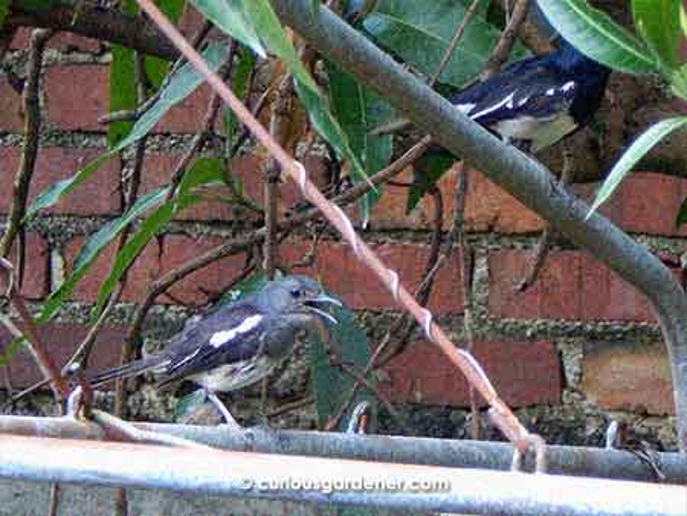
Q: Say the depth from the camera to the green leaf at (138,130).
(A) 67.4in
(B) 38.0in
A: (A)
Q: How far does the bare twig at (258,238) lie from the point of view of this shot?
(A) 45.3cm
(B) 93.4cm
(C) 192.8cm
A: (C)
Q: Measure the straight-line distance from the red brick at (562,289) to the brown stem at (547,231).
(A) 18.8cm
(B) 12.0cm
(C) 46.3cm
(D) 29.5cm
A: (A)
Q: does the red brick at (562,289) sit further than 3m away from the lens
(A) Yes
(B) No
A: (B)
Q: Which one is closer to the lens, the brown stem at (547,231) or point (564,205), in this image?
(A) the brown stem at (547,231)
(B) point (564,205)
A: (B)
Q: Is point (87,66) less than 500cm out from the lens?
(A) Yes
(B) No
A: (A)
